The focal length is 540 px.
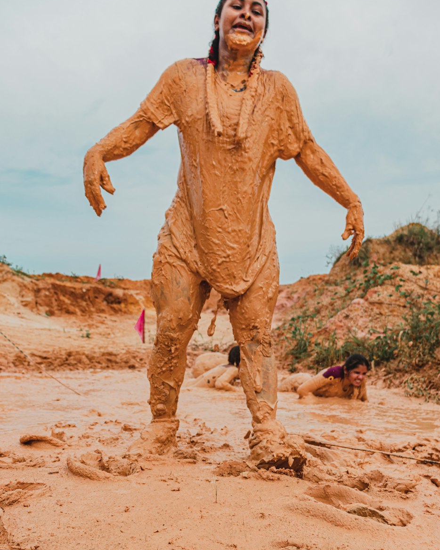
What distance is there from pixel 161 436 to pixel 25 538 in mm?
1333

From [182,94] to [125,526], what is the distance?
2293 mm

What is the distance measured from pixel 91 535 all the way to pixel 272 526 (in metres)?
0.64

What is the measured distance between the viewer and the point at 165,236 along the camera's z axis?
3.15 m

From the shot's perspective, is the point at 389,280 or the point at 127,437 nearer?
the point at 127,437

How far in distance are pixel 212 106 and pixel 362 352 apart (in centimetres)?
542

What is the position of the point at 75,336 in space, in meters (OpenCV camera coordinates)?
(-2.93, 1.25, 10.98)

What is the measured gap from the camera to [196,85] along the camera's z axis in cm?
314

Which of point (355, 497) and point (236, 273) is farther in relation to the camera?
point (236, 273)

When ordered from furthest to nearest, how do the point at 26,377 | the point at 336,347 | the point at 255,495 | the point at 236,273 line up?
1. the point at 336,347
2. the point at 26,377
3. the point at 236,273
4. the point at 255,495

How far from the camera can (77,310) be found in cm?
1403

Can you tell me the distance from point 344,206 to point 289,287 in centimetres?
1284

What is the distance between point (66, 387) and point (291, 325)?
4.83 m

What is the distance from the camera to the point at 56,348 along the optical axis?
916cm

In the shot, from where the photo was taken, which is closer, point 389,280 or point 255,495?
point 255,495

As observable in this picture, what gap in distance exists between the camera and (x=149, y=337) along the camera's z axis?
12.0m

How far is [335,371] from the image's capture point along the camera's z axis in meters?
5.99

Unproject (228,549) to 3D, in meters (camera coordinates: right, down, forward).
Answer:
(0.03, 0.89, 1.75)

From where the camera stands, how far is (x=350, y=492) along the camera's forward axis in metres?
2.27

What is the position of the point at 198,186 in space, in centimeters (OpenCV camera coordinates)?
(-12, -50, 307)

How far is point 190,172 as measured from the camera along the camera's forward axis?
3.13 metres

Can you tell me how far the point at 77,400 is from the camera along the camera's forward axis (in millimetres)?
5431

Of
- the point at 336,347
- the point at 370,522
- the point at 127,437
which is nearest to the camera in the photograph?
the point at 370,522
